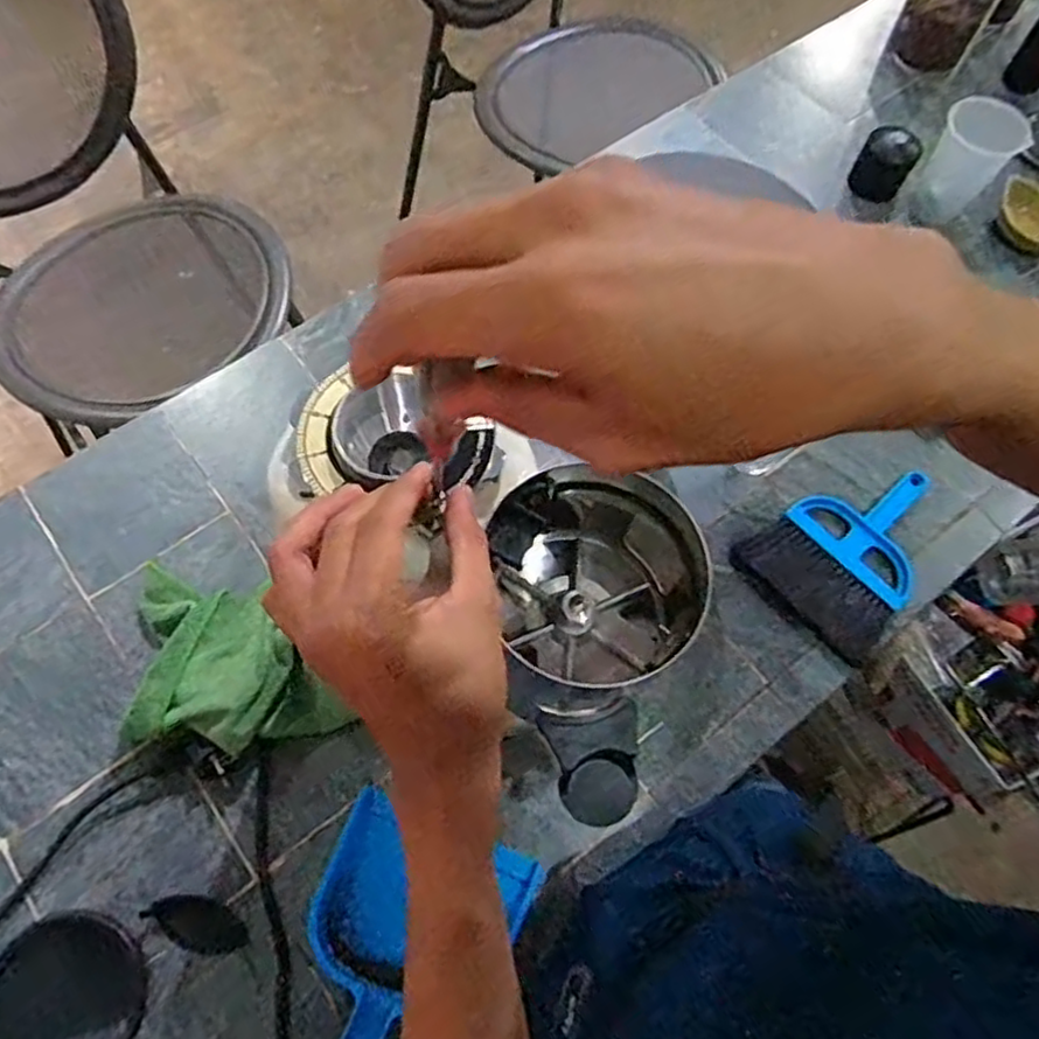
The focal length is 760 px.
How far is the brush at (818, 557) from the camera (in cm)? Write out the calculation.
Edges: (922, 472), (800, 623)
True size across the line of sight ~ 18.6 cm
Size in pixels = sqrt((922 - 800)**2 + (623 - 472)**2) = 194 px
Distance = focal length * true size / size in pixels = 760 * 18.6 / 194 = 72.9 cm
